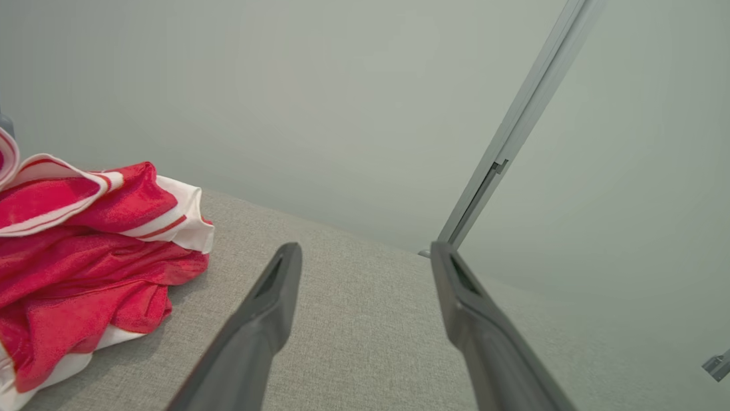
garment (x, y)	<48, 247>
